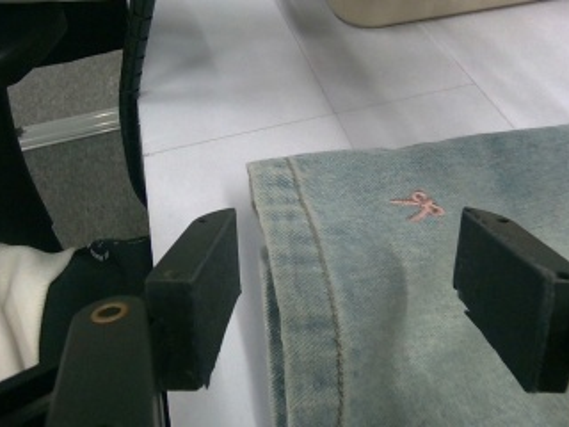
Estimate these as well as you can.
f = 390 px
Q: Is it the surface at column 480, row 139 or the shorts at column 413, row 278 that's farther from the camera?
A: The surface at column 480, row 139 is further away.
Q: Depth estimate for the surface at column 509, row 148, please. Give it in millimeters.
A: Approximately 181 mm.
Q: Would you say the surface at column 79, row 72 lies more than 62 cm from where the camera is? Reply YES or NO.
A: YES.
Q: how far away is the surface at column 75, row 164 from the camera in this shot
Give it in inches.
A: Estimated at 42.4 in.
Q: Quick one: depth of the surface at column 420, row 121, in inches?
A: Close to 8.4 in.
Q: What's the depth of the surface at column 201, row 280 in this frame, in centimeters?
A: About 7.5 cm.
